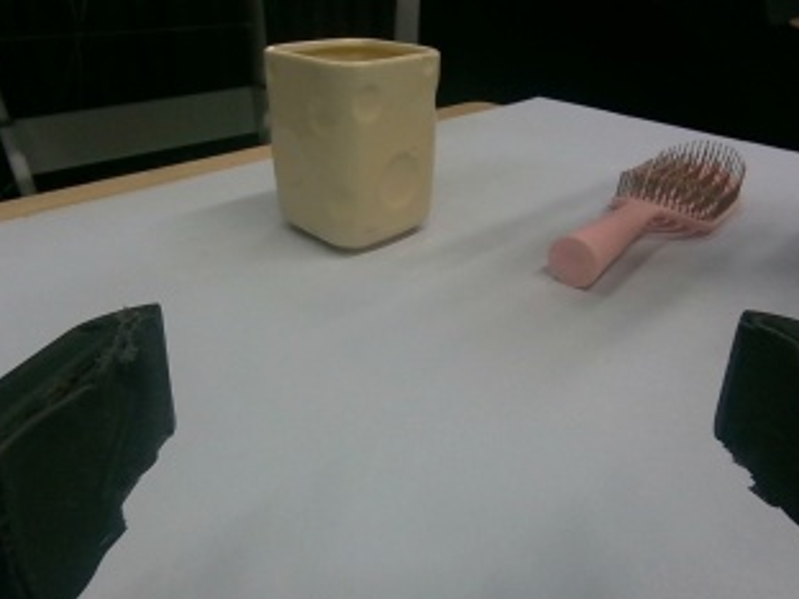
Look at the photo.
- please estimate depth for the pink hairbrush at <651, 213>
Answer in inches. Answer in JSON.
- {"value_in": 14.1}
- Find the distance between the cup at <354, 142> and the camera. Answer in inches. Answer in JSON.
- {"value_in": 11.8}
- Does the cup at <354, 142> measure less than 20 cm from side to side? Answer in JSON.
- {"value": true}
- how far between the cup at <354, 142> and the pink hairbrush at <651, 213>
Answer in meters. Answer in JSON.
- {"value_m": 0.198}
